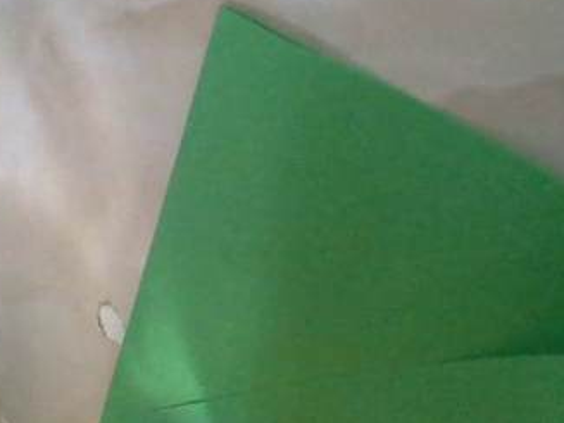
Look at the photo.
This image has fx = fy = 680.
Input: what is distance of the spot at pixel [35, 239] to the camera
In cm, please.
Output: roughly 10 centimeters
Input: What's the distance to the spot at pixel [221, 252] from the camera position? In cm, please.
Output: roughly 8 centimeters
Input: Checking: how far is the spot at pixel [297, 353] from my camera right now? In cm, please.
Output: roughly 8 centimeters
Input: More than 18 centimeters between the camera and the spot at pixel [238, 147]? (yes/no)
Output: no
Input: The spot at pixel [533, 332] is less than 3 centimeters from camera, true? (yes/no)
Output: no
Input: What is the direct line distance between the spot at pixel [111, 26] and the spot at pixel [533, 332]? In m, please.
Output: roughly 0.06 meters
